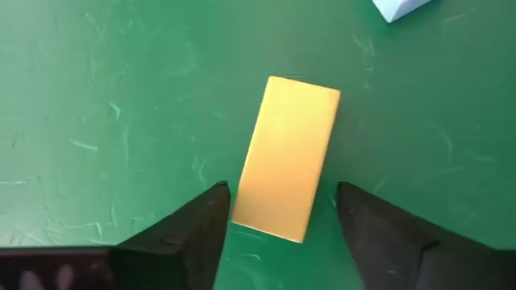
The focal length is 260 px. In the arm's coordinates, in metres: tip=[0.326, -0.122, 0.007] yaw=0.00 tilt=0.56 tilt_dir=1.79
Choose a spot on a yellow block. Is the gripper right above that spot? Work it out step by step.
Yellow block: pixel (285, 157)
Spot straight below the gripper: (284, 192)
Offset right in the picture ≈ 0.001 m
Offset up in the picture ≈ 0.012 m
Picture right, in the arm's axes = (cos(yaw), sin(yaw)) = (cos(0.00), sin(0.00)) = (1.000, 0.000)
Picture up, in the arm's axes = (-sin(yaw), cos(yaw)) = (0.000, 1.000)
Move = offset right × picture right + offset up × picture up = 0.001 × (1.000, 0.000) + 0.012 × (0.000, 1.000) = (0.001, 0.012) m
Goal = tip + move = (0.326, -0.122) + (0.001, 0.012) = (0.327, -0.110) m
Distance to move = √(0.001² + 0.012²) = 0.012 m
Lined up (within 0.02 m)? 0.012 < 0.02, so yes
